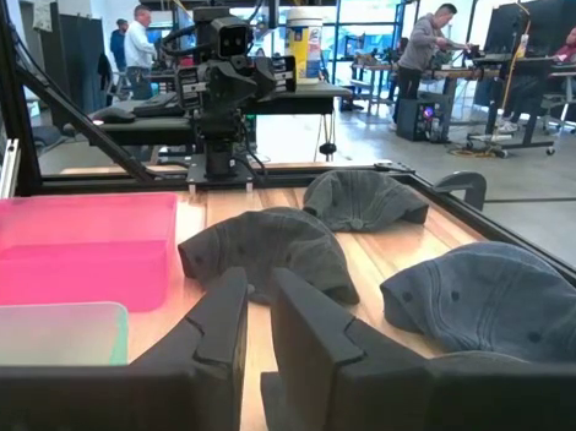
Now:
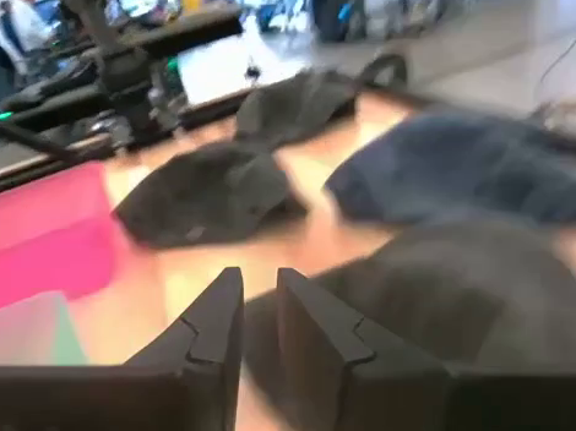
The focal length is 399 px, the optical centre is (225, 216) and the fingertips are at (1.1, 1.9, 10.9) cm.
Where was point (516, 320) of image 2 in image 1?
out of view
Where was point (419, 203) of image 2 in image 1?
[470, 332]
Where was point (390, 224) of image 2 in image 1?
[435, 343]
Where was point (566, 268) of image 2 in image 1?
out of view
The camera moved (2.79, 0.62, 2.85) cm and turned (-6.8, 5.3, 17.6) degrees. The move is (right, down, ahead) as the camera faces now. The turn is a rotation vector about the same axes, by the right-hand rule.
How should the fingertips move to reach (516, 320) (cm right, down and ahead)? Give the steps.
Same point in image 1: out of view, so can't triangulate
Depth ≈ 20.2 cm
Right of the camera ≈ 14.9 cm
Down from the camera ≈ 5.3 cm
Offset = (right, down, depth) - fingertips = (14.9, 5.3, 20.2) - (1.1, 1.9, 10.9) = (13.8, 3.4, 9.3) cm
Would the fingertips close on that exact spot? no
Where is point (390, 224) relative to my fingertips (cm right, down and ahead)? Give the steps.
Same point in image 1: (435, 343)
Lens distortion: small, but the shift is too small to rely on once the turn is undone
Depth ≈ 33.5 cm
Right of the camera = (x - centre x) × depth / focal length = (390 - 225) × 33.5 / 399 = 13.9 cm
Down from the camera = (y - centre y) × depth / focal length = (224 - 216) × 33.5 / 399 = 0.7 cm
Offset = (right, down, depth) - fingertips = (13.9, 0.7, 33.5) - (1.1, 1.9, 10.9) = (12.8, -1.2, 22.6) cm
Would the fingertips close on that exact spot? no
